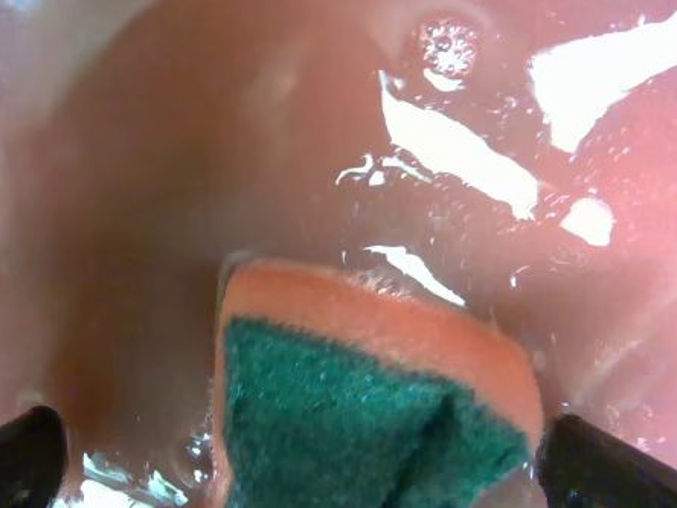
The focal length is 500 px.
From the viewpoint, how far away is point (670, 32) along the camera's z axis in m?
0.079

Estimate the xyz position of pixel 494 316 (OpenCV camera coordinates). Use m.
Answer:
(0.028, 0.011, 0.091)

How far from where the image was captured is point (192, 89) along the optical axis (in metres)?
0.078

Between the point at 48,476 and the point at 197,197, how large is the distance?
0.058 meters

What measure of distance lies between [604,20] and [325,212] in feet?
0.170

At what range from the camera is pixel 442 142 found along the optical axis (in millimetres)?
82

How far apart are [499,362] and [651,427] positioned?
3.7 centimetres

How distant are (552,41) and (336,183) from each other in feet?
0.130

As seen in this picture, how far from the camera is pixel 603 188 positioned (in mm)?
85

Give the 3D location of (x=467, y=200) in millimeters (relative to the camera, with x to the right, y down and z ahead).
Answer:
(21, -9, 85)

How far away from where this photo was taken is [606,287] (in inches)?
3.55

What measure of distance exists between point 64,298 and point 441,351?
67 mm

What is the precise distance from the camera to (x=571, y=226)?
0.087m

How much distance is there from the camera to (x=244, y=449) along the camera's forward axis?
8.3 centimetres

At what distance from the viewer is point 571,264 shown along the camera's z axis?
0.291 feet

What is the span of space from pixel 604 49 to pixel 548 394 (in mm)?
60

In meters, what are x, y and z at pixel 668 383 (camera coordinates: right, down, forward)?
(0.061, 0.024, 0.096)

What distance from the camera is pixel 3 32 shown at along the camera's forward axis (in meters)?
0.074
